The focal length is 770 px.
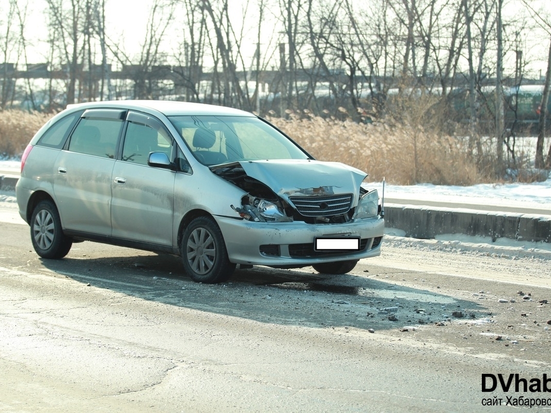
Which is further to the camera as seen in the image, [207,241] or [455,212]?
[455,212]

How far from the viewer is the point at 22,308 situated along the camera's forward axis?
648 cm

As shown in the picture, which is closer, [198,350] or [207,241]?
[198,350]

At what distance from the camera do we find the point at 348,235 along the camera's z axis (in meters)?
7.47

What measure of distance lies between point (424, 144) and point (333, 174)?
12.4 m

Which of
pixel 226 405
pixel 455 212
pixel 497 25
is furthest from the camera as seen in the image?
pixel 497 25

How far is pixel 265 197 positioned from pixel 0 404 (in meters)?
3.56

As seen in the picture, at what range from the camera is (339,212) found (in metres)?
7.48

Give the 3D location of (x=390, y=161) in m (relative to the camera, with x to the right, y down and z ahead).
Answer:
(2.98, -1.17, 20.12)

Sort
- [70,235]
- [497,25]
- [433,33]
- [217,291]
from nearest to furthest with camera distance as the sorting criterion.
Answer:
1. [217,291]
2. [70,235]
3. [497,25]
4. [433,33]

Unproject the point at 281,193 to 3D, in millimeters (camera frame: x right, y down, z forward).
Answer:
(53, -122, 7195)

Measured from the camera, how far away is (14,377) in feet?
15.4

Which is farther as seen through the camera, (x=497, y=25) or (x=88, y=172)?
(x=497, y=25)

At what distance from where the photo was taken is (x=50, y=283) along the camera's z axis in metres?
7.62

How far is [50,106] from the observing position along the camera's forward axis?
4812 cm

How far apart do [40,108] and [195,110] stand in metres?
54.8

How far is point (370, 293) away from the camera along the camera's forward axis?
725cm

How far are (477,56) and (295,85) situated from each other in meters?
15.0

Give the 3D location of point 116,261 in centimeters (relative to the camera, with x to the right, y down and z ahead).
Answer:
(-185, 65, 904)

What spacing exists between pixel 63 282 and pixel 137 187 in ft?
3.98

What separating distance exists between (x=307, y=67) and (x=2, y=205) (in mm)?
24399

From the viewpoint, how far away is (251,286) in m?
7.55

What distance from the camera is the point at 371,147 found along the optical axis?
1984cm
